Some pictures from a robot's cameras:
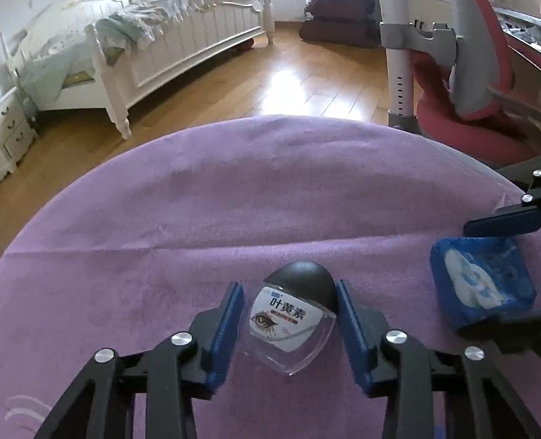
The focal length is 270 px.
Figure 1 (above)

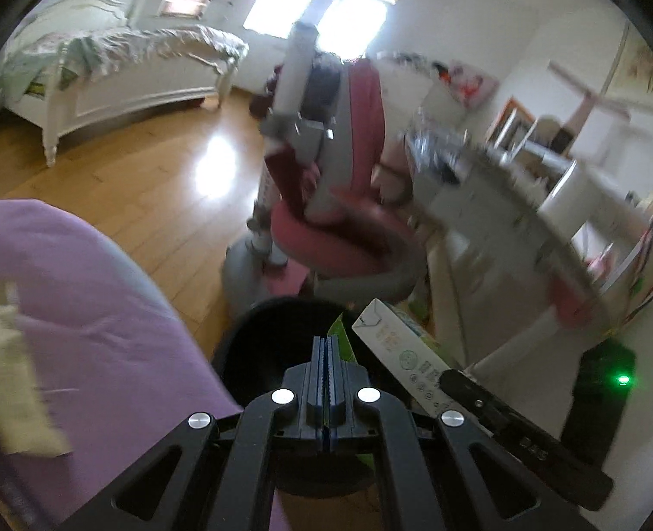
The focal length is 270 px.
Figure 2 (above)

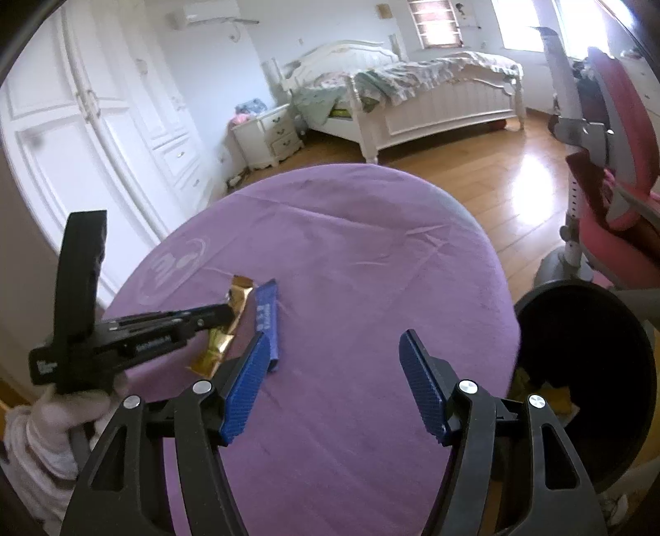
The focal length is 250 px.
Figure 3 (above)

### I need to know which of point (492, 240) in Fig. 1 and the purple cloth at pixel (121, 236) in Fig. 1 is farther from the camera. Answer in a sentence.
The more distant is the purple cloth at pixel (121, 236) in Fig. 1.

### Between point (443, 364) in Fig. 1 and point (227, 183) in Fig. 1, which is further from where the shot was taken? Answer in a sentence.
The farther one is point (227, 183) in Fig. 1.

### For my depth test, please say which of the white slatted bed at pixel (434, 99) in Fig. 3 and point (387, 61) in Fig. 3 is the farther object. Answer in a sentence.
The farther one is point (387, 61) in Fig. 3.

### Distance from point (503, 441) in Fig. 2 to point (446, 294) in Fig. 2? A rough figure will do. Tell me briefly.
Just about 37 inches.

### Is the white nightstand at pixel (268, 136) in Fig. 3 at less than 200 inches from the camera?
yes

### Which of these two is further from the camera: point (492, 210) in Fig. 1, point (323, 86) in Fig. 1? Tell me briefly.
Farther: point (323, 86) in Fig. 1

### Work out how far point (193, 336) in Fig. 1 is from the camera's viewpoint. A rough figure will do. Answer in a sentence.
The camera is 3 inches from point (193, 336) in Fig. 1.

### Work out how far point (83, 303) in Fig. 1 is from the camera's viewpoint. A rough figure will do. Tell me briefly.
Looks like 5 inches.

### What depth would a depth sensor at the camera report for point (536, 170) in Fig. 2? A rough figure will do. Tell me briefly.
About 25 inches.

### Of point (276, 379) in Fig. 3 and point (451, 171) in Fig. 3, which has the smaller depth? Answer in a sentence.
Point (276, 379) in Fig. 3 sits closer.

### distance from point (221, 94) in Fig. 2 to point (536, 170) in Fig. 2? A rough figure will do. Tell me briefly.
Looks like 103 inches.

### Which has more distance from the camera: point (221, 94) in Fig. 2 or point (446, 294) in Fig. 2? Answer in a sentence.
It would be point (221, 94) in Fig. 2.

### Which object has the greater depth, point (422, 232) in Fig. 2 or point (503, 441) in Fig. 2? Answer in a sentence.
Point (422, 232) in Fig. 2 lies farther out.

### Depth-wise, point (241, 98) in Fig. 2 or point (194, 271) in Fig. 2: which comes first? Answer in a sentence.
Point (194, 271) in Fig. 2 is closer to the camera.

